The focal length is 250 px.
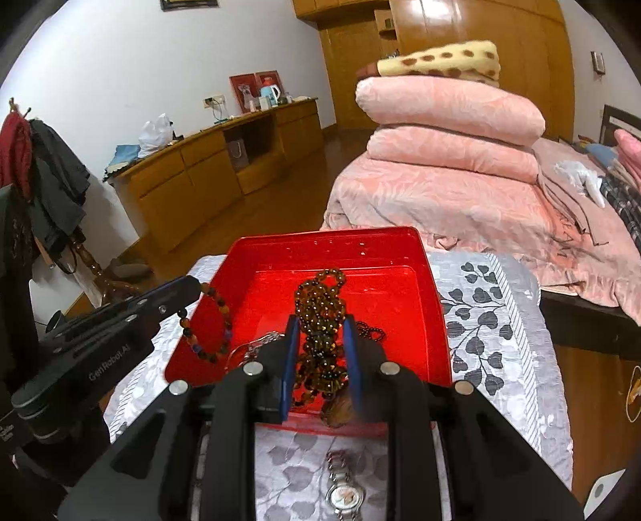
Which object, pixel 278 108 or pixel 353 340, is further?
pixel 278 108

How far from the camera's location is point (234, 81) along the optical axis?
184.1 cm

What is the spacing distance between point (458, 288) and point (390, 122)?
68.7 cm

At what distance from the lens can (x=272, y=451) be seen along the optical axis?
177 mm

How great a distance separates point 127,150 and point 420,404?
1920 mm

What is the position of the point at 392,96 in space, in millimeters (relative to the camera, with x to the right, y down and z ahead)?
(224, -525, 626)

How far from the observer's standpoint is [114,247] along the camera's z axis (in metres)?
1.34

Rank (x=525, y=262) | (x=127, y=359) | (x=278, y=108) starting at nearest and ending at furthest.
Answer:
(x=127, y=359), (x=525, y=262), (x=278, y=108)

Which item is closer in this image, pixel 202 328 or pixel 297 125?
pixel 202 328

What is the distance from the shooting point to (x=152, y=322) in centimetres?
10.2

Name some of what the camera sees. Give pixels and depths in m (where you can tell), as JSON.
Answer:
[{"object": "cloth", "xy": [504, 319], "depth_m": 0.232}, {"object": "silver wristwatch", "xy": [343, 493]}, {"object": "bunched brown bead necklace", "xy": [321, 313]}, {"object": "small dark bead string", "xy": [373, 333]}, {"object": "bracelet", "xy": [208, 321]}, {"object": "red tray", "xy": [437, 341], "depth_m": 0.195}]

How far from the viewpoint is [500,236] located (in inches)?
20.73

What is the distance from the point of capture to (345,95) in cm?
313.7

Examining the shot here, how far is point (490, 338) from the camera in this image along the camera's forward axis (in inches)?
8.68

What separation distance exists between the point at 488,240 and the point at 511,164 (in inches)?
11.69

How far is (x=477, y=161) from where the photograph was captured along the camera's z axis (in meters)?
0.62

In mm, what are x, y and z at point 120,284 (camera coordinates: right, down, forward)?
(-1207, 127, 1113)

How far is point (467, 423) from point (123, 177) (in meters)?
1.64
